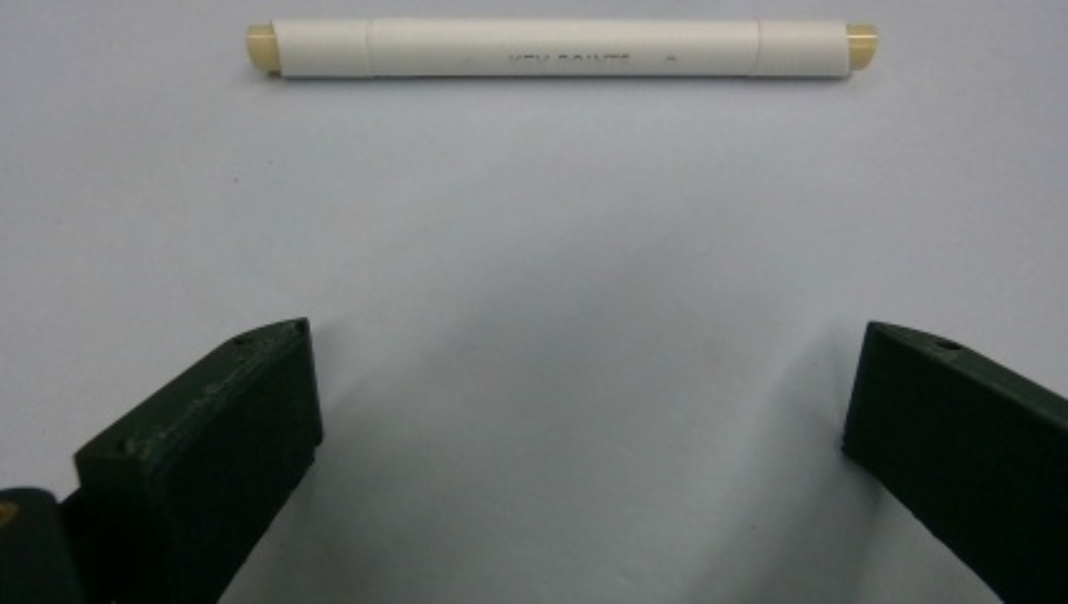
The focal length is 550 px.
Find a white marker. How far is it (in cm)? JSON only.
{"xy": [562, 46], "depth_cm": 12.7}
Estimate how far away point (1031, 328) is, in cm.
10.7
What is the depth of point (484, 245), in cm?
11.6
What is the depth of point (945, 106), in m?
0.133
